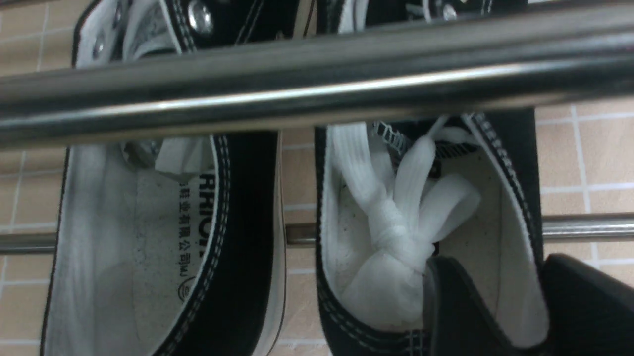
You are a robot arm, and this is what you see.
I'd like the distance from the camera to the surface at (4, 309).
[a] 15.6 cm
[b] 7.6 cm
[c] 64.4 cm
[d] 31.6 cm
[d]
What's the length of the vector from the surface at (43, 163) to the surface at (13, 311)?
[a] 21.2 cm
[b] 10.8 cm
[b]
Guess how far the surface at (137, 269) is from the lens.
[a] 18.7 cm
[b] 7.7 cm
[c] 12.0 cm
[a]
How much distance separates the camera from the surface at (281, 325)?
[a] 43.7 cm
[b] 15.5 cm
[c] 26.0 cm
[c]
